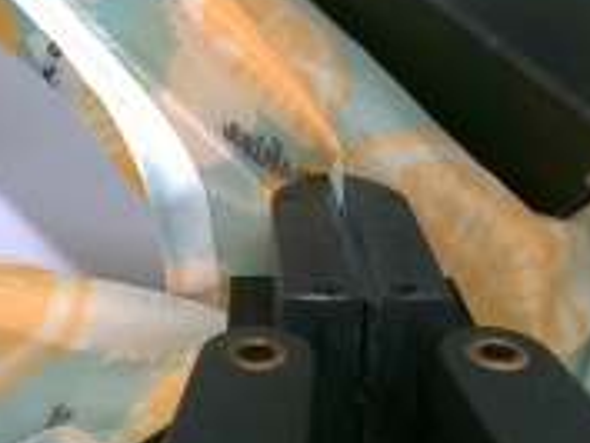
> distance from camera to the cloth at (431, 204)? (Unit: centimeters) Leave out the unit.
10
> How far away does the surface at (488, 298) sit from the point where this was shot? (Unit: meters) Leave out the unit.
0.10
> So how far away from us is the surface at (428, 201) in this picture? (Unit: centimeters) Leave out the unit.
10
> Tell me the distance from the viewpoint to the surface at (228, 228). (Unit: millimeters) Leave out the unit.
98
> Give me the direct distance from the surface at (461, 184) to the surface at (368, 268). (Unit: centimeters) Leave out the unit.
2
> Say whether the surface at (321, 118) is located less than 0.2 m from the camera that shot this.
Yes.
